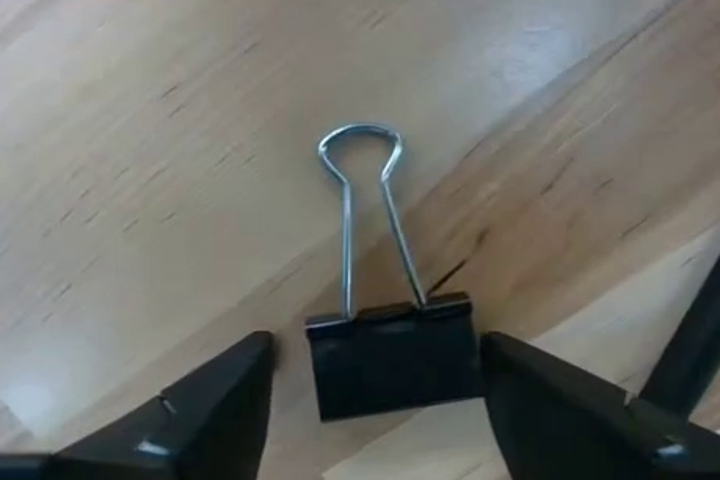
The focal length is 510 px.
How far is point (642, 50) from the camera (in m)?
0.10
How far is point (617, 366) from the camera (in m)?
0.11
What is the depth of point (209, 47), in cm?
9.6
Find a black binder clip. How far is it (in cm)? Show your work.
Pixel: (394, 352)
Edges: (357, 125), (403, 408)
Apparent size = sqrt((403 - 357)^2 + (408 - 125)^2) = 287 px
Physical size ≈ 5.8 cm
Depth = focal length * physical size / apparent size = 510 * 5.8 / 287 = 10.3 cm
